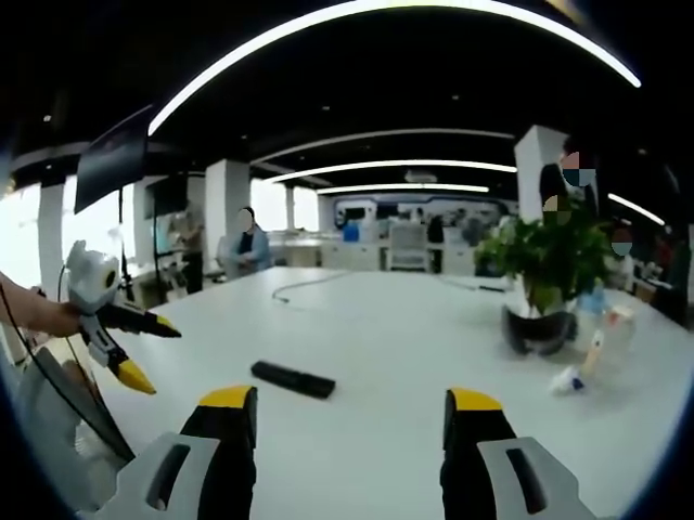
Please give distance of pixel <352, 259> from pixel <261, 341>.
(A) 7.8ft
(B) 12.4ft

A

Estimate the distance from the camera to pixel <363, 222>.
(A) 11.1ft
(B) 17.5ft
(C) 27.7ft

A

Pixel <352, 259> vs pixel <402, 432>, which is nearer the lens?
(A) pixel <402, 432>
(B) pixel <352, 259>

A

Pixel <261, 341> and pixel <322, 212>: how much farther off is the second one?
(A) 9.8ft
(B) 24.7ft
(C) 15.5ft
(D) 6.1ft

C

So how far away from us is pixel <368, 476> in this picture?
(A) 0.3ft
(B) 0.6ft

B

Q: distance between pixel <402, 432> and pixel <394, 131>?
(A) 12.2ft
(B) 7.0ft

A

